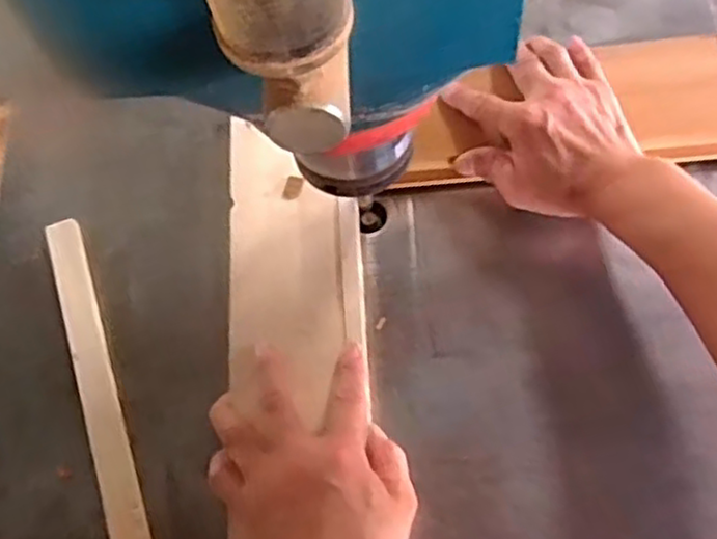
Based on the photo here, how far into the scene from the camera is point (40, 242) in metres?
0.588

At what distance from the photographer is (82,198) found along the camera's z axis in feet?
1.977

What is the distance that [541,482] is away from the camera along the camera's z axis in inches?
19.02

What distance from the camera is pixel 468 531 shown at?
0.479 m

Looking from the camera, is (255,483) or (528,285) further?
(528,285)

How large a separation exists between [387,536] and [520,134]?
0.933 feet

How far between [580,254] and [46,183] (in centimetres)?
42.0

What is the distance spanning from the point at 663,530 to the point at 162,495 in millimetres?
333

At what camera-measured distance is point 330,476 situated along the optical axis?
0.424m

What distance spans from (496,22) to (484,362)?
287 millimetres

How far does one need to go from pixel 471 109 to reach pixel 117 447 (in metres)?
0.352

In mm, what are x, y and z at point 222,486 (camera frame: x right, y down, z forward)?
(-83, 136, 458)

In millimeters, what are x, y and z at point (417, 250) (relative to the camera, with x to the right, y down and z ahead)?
(46, -13, 567)

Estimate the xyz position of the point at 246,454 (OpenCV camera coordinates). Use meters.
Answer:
(-0.069, 0.116, 0.461)

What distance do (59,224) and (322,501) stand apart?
0.320 meters

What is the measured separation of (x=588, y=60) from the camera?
559mm

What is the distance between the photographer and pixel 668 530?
0.462 meters

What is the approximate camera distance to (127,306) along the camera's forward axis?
0.565 meters

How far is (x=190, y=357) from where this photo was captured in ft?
1.773
